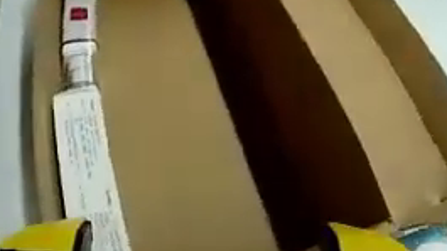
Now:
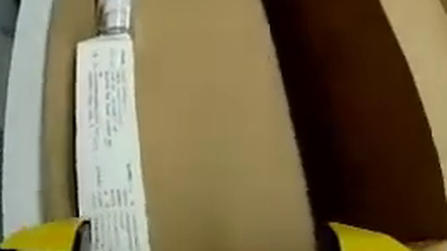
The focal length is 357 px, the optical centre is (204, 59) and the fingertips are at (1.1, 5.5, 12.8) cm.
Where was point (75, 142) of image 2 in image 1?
[59, 175]
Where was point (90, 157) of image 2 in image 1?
[73, 187]
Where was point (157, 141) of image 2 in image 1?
[129, 169]
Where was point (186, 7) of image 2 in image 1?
[140, 59]
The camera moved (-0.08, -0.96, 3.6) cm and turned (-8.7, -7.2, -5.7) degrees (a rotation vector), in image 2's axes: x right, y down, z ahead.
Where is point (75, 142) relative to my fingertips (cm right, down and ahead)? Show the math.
In image 1: (59, 175)
Lens distortion: too large to triangulate
Depth ≈ 14.6 cm
Right of the camera ≈ -5.7 cm
Down from the camera ≈ 3.6 cm
Offset = (right, down, depth) - fingertips = (-5.7, 3.6, 14.6) - (1.1, 5.5, 12.8) = (-6.8, -1.9, 1.8) cm
Would the fingertips close on that exact spot? no
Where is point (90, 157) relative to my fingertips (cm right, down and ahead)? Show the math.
In image 1: (73, 187)
Lens distortion: too large to triangulate
Depth ≈ 13.8 cm
Right of the camera ≈ -4.7 cm
Down from the camera ≈ 4.0 cm
Offset = (right, down, depth) - fingertips = (-4.7, 4.0, 13.8) - (1.1, 5.5, 12.8) = (-5.8, -1.5, 1.0) cm
Would the fingertips close on that exact spot? no
